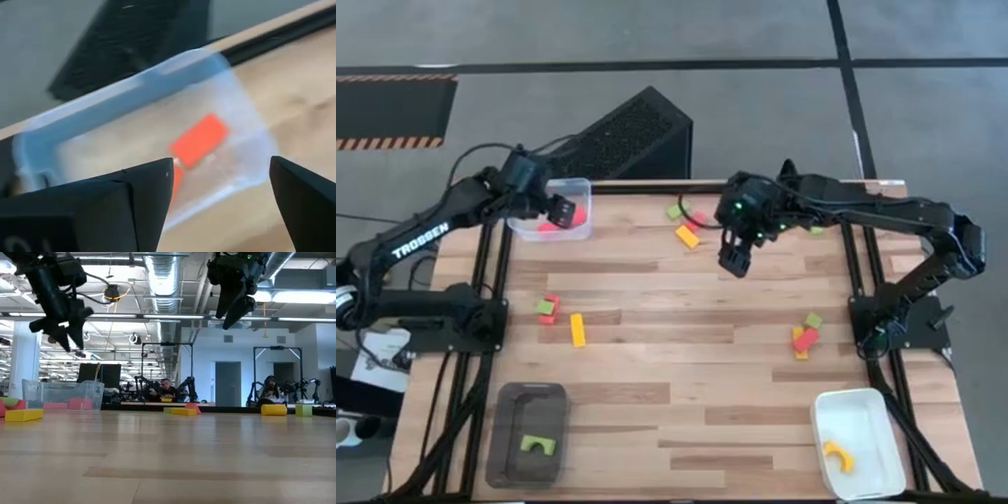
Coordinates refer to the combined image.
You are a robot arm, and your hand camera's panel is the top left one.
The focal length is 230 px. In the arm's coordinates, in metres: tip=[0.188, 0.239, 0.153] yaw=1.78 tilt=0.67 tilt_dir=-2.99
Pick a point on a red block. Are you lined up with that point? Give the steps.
Red block: at (199, 140)
Spot straight below the gripper: (205, 189)
Gap right in the image ≈ -0.007 m
Gap up in the image ≈ 0.048 m
Image right, in the arm's axes = (cos(yaw), sin(yaw)) = (cos(1.78), sin(1.78)) = (-0.208, 0.978)
Image up, in the arm's axes = (-sin(yaw), cos(yaw)) = (-0.978, -0.208)
Move = gap right * image right + gap up * image up = -0.007 * (-0.208, 0.978) + 0.048 * (-0.978, -0.208) = (-0.045, -0.017) m
New position = tip + move = (0.188, 0.239) + (-0.045, -0.017) = (0.143, 0.222) m
Distance to move = sqrt((-0.045)^2 + (-0.017)^2) = 0.048 m
Lined up (within 0.02 m)? 0.048 >= 0.02, so no
